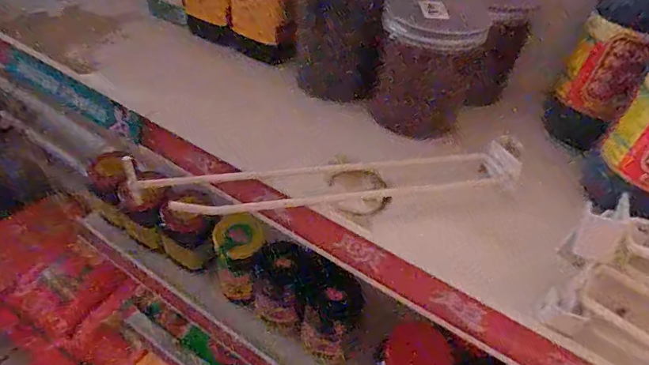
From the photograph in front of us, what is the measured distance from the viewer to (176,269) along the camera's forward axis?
65.7 centimetres

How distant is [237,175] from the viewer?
32.3cm

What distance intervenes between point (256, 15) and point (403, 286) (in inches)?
11.73

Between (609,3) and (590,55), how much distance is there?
0.129 feet

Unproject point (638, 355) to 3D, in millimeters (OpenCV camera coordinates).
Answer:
(174, 96, 245)

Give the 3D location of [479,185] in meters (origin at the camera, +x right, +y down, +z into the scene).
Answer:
(0.116, 0.002, 0.332)

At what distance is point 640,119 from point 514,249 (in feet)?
0.394

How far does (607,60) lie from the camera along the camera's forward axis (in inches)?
13.68

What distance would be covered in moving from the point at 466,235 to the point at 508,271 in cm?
3.6

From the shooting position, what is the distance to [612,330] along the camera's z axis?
9.82 inches

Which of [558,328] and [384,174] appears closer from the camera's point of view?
[558,328]

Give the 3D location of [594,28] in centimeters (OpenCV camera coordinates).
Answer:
(21.1, -12.1, 34.6)

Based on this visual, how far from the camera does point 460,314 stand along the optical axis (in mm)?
290

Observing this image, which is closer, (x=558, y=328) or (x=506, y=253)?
(x=558, y=328)

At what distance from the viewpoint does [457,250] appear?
1.020 feet

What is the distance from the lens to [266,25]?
17.38 inches

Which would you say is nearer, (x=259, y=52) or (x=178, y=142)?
(x=178, y=142)

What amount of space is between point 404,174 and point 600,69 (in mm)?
179

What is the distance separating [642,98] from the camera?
11.64 inches

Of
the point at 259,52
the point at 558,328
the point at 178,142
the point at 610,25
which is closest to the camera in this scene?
the point at 558,328

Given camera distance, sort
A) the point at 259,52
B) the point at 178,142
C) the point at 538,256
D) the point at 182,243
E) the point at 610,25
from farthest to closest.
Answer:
the point at 182,243, the point at 259,52, the point at 178,142, the point at 610,25, the point at 538,256

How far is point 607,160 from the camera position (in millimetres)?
320
